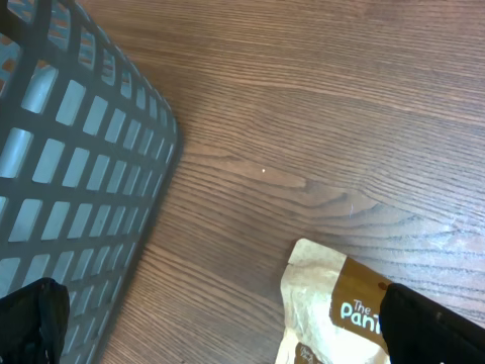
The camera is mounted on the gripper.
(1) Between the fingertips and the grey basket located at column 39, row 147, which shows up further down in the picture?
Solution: the fingertips
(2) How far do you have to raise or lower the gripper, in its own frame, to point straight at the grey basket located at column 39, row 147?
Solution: 0.011 meters up
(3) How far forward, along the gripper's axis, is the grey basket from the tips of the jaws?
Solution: 0.097 meters
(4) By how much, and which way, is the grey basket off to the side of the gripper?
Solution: 0.098 meters to the left
